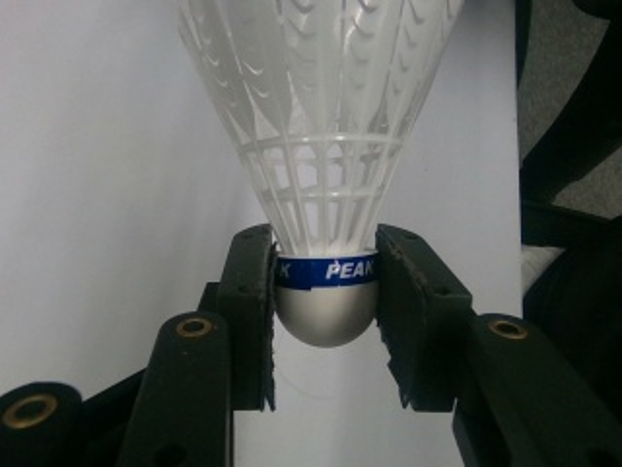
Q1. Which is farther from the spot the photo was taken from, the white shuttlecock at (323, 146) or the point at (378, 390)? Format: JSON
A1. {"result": "point at (378, 390)"}

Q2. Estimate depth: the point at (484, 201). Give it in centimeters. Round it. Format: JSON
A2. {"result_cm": 23}

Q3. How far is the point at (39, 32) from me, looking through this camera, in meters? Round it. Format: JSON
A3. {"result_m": 0.24}

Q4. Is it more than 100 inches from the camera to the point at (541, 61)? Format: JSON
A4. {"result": false}

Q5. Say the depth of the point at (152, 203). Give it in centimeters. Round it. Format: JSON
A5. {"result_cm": 22}

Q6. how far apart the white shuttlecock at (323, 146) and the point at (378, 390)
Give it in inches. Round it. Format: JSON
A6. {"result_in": 6}

